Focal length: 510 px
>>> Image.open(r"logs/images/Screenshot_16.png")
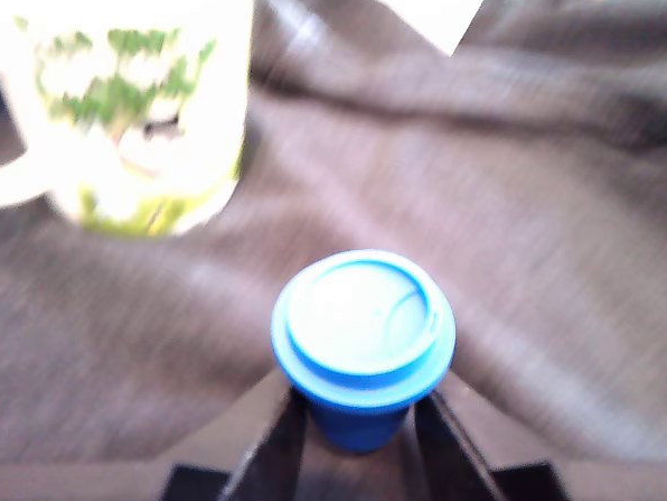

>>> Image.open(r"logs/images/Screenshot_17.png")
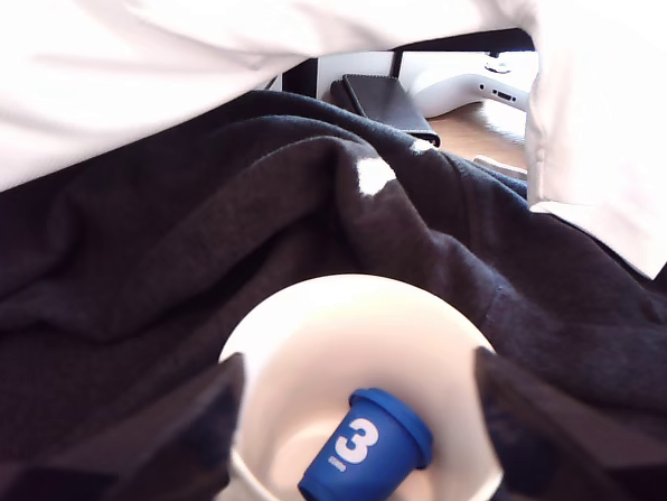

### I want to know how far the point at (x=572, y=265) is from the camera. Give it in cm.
27.0 centimeters

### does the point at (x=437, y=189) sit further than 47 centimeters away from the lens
no

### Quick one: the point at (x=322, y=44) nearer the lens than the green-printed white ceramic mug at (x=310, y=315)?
no

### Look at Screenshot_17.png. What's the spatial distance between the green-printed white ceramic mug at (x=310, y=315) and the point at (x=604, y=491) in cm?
10.0 centimeters

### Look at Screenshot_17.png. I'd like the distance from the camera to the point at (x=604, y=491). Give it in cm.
7.6 centimeters

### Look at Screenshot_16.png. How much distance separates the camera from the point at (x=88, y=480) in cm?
5.7 centimeters

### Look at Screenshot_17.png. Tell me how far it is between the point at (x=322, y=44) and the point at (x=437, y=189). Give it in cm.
10.9 centimeters

